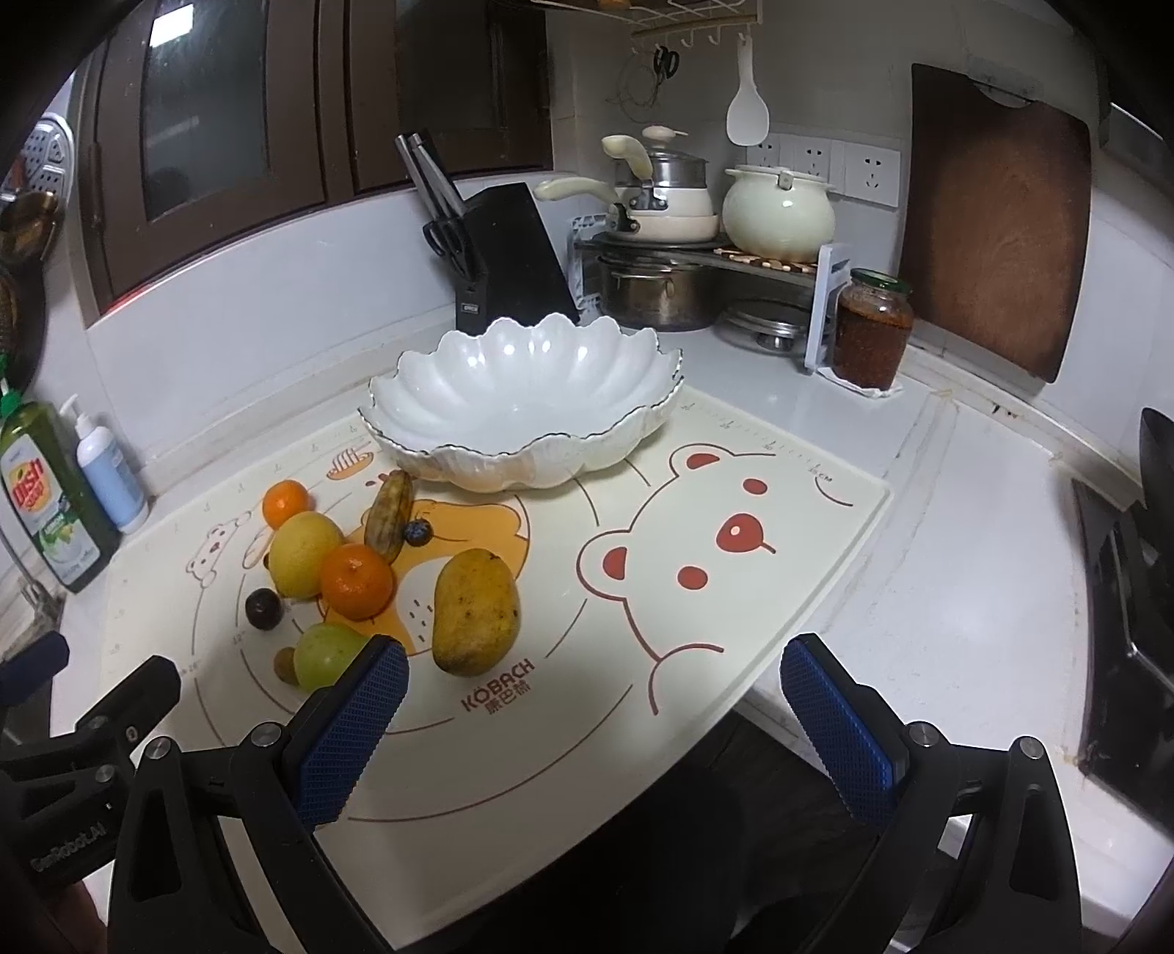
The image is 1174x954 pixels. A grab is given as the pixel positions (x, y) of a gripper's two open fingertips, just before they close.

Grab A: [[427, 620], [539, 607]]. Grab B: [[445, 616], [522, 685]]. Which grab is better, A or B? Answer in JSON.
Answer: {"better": "A", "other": "finger_hits_object"}

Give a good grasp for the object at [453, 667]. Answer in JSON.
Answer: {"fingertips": [[426, 626], [541, 617]]}

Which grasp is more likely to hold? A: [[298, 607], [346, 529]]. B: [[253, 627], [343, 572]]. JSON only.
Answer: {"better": "A", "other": "finger_hits_object"}

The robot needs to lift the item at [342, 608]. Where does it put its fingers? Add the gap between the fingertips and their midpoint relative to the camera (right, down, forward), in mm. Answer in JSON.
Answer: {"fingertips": [[308, 613], [360, 530]], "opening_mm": 77, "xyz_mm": [-172, 43, 265]}

